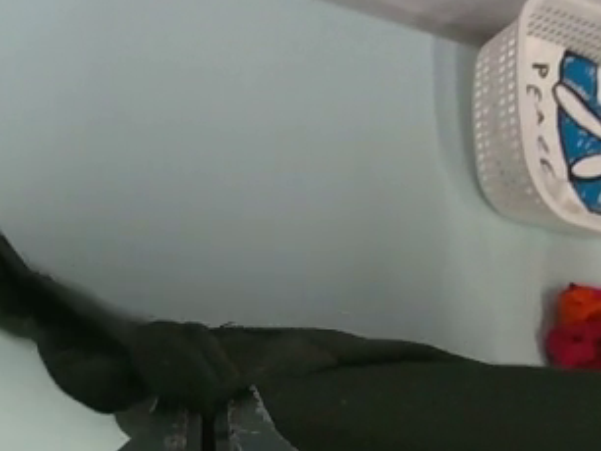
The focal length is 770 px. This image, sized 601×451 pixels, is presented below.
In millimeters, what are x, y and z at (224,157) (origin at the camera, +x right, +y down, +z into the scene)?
(-64, -56, 644)

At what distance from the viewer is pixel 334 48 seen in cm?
74.0

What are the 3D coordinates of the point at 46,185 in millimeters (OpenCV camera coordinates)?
(-186, -30, 550)

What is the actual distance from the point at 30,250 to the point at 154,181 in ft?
0.379

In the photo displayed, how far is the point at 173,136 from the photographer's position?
2.035ft

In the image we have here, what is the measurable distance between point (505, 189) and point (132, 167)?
15.16 inches

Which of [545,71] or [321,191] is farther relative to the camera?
[545,71]

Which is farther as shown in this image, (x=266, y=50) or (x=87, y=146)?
(x=266, y=50)

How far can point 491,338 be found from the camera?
2.590 ft

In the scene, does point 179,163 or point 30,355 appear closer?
point 30,355

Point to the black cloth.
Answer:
(468, 430)

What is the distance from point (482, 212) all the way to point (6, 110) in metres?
0.486

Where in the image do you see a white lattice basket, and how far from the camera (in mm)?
[507, 106], 769 mm

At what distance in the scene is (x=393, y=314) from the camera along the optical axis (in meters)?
0.719

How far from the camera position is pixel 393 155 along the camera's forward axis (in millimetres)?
757

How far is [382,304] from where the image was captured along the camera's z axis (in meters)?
0.712

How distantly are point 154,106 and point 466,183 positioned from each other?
34.9 centimetres

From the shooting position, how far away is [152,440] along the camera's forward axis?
99 millimetres

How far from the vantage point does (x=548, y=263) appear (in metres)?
0.860
